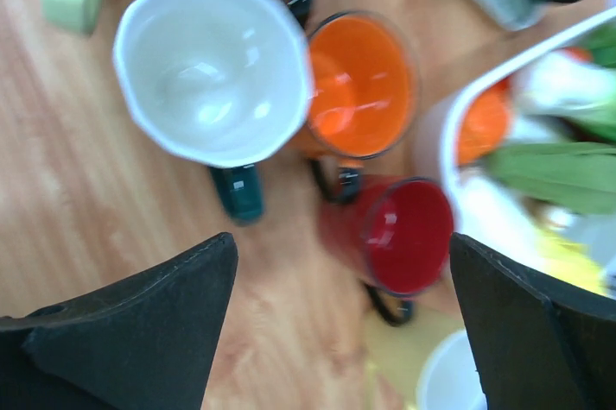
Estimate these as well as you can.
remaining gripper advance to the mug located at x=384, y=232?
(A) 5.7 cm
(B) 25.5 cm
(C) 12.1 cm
C
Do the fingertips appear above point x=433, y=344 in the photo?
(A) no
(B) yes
B
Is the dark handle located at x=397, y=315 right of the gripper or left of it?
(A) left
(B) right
B
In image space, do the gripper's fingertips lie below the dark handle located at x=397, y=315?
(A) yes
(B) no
B
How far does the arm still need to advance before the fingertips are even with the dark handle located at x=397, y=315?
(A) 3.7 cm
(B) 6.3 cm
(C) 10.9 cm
A
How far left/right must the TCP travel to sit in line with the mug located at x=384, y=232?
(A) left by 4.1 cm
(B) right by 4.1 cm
B
